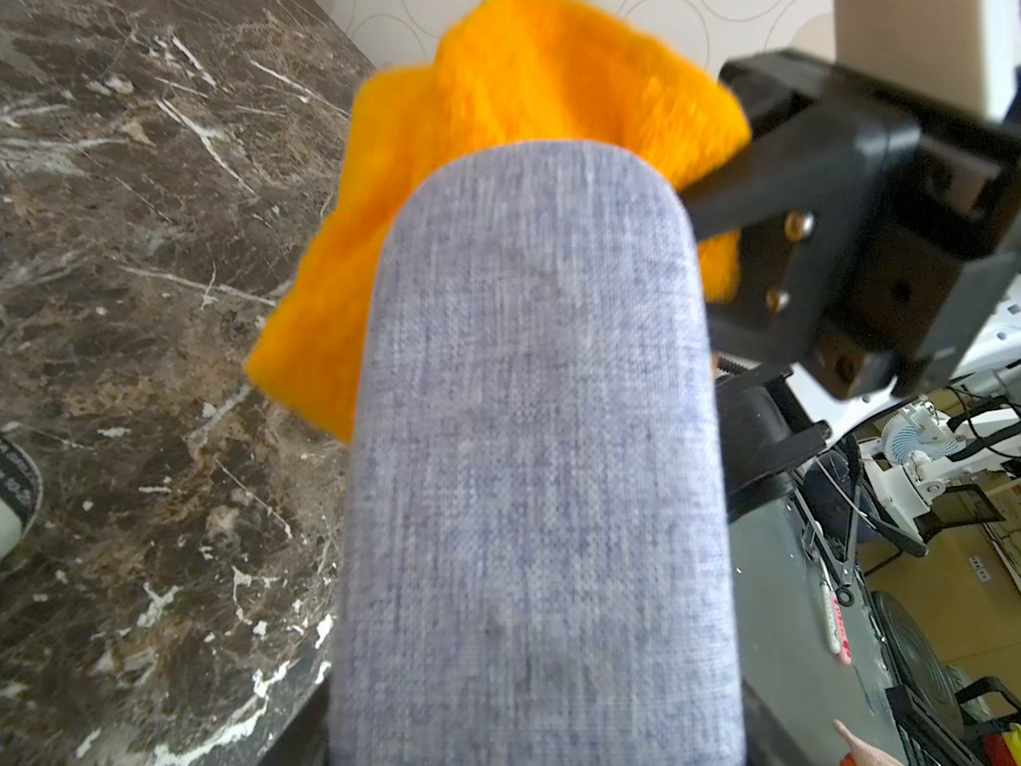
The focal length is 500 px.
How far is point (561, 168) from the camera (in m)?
0.089
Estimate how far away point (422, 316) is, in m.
0.084
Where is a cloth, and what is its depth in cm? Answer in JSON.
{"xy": [534, 714], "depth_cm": 6.6}
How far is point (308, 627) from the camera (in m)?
0.211
